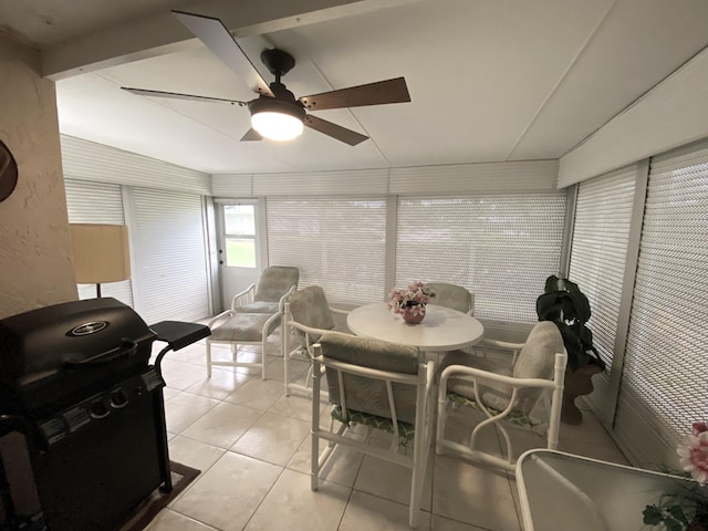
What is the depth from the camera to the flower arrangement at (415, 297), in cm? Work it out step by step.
Edge pixels: (389, 299), (434, 293)
True size across the view ≈ 35.0 cm
Apparent size = √((434 - 389)² + (299 - 293)²) = 45 px
Focal length ≈ 280 px
Depth = focal length × true size / apparent size = 280 × 35.0 / 45 = 217.8 cm
